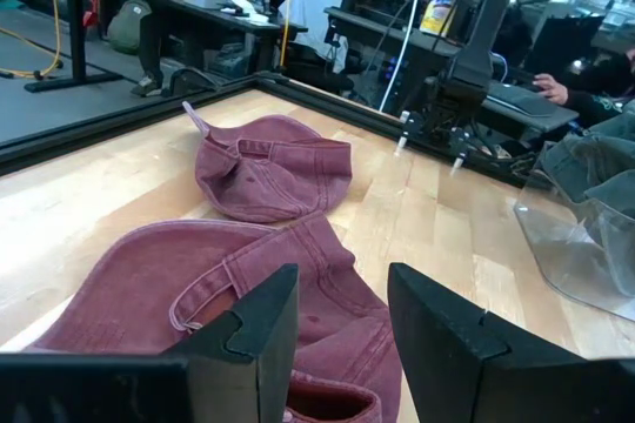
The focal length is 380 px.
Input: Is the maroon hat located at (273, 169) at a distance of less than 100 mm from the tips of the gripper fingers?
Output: No
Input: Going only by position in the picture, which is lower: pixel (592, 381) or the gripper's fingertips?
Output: Pixel (592, 381)
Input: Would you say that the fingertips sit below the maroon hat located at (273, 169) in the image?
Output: Yes
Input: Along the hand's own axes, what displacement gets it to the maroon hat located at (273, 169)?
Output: 55 mm to the left, then 44 mm down, then 330 mm forward
